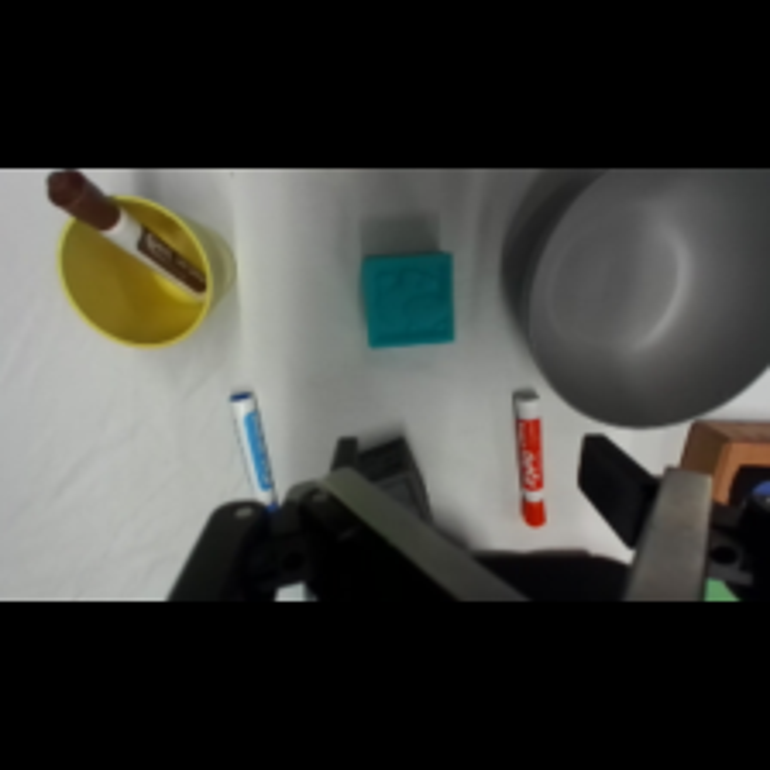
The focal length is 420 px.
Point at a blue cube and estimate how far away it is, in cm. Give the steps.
Location: (410, 297)
Endpoints: (407, 256), (407, 345)
Size in the image = 345 - 256 = 89 px
True size ≈ 5.5 cm
Depth = focal length · true size / size in the image = 420 · 5.5 / 89 = 26.0 cm
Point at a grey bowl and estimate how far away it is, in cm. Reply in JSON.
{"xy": [647, 307], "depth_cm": 31.5}
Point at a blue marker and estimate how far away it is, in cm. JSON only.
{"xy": [245, 403], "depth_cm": 31.6}
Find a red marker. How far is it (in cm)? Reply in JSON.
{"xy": [527, 403], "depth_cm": 32.7}
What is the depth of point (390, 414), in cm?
33.9
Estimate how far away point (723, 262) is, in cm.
29.1
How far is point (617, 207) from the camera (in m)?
0.290
